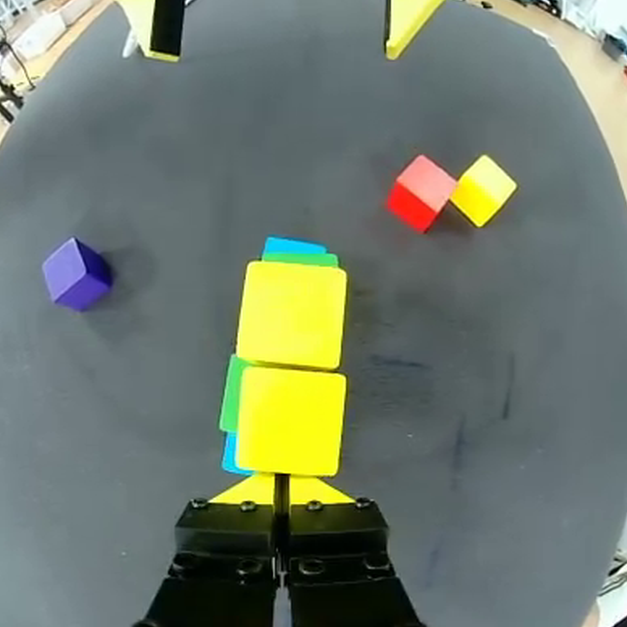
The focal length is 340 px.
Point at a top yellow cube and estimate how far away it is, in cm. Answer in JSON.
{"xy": [293, 304], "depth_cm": 9.0}
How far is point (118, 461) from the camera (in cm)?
17.9
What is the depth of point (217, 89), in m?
0.21
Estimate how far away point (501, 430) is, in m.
0.18
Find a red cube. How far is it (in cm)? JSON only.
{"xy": [422, 188], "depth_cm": 17.1}
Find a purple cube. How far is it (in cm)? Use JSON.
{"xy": [78, 275], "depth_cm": 16.4}
